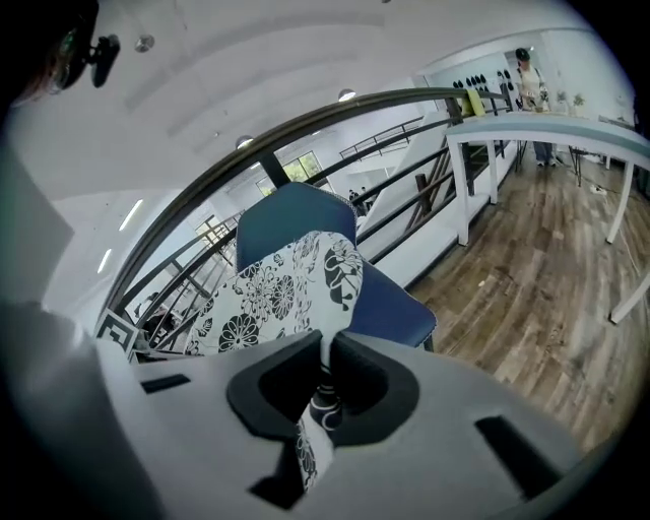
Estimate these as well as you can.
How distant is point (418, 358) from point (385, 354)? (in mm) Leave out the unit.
17

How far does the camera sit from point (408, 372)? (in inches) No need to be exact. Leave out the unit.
2

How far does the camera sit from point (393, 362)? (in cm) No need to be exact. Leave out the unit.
6

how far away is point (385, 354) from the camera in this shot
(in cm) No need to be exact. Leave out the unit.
7

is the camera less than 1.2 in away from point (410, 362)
No.

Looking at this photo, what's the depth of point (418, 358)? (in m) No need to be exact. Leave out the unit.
0.06

